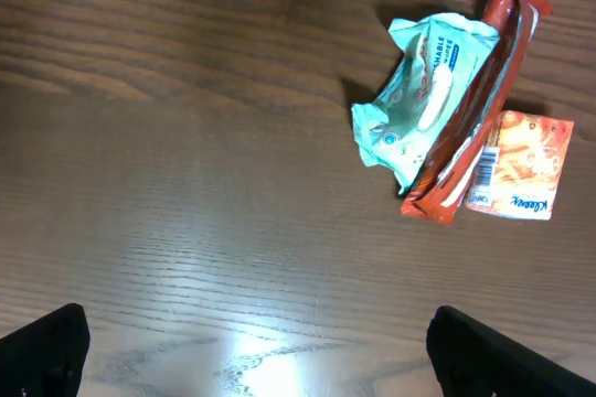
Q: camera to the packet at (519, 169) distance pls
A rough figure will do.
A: Around 25 cm.
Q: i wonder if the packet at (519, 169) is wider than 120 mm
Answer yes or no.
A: No.
